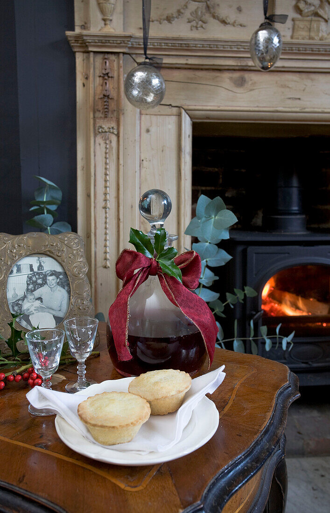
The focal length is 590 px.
the etched wine glass at (45, 357) long side = 10.8 centimeters
the glass decanter at (157, 315) len = 23.0 centimeters
gripper opening for the black and white photograph at (38, 292) = 10.2 centimeters
length estimate for the white plate at (182, 448) = 15.5 centimeters
